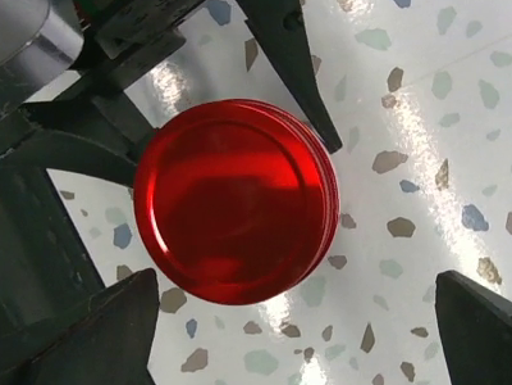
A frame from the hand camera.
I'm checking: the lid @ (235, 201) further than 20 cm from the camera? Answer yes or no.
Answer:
No
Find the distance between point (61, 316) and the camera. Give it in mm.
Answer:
109
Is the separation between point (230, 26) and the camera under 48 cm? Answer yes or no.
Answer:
Yes
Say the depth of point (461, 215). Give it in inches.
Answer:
11.2
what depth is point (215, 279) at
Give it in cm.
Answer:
15.6
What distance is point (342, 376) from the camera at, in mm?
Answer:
298
